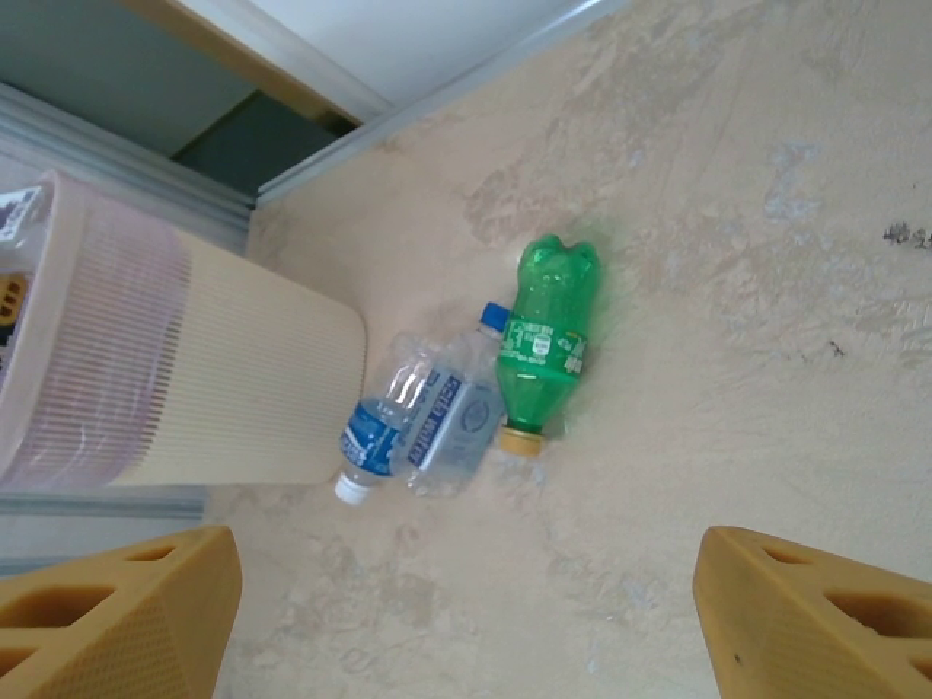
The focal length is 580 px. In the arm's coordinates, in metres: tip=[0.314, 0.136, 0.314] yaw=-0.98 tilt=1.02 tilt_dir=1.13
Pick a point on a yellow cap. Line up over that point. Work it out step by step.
Yellow cap: at (520, 441)
Where the gripper would land: (826, 556)
Gap right in the picture: about -0.167 m
Gap up in the picture: about 0.077 m
Picture right, in the arm's axes = (cos(yaw), sin(yaw)) = (cos(-0.98), sin(-0.98)) = (0.557, -0.830)
Picture up, in the arm's axes = (-sin(yaw), cos(yaw)) = (0.830, 0.557)
Move = gap right * picture right + gap up * picture up = -0.167 * (0.557, -0.830) + 0.077 * (0.830, 0.557) = (-0.029, 0.181) m
Target = tip + move = (0.314, 0.136) + (-0.029, 0.181) = (0.285, 0.317) m
Distance to move = sqrt((-0.029)^2 + 0.181^2) = 0.183 m
Lined up to begin with (within 0.02 m)? 0.183 >= 0.02, so no
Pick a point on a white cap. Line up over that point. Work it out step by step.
White cap: at (351, 491)
Where the gripper would land: (826, 556)
Gap right in the picture: about -0.354 m
Gap up in the picture: about 0.056 m
Picture right, in the arm's axes = (cos(yaw), sin(yaw)) = (cos(-0.98), sin(-0.98)) = (0.557, -0.830)
Picture up, in the arm's axes = (-sin(yaw), cos(yaw)) = (0.830, 0.557)
Move = gap right * picture right + gap up * picture up = -0.354 * (0.557, -0.830) + 0.056 * (0.830, 0.557) = (-0.151, 0.325) m
Target = tip + move = (0.314, 0.136) + (-0.151, 0.325) = (0.163, 0.461) m
Distance to move = sqrt((-0.151)^2 + 0.325^2) = 0.358 m
Lined up to begin with (within 0.02 m)? 0.358 >= 0.02, so no
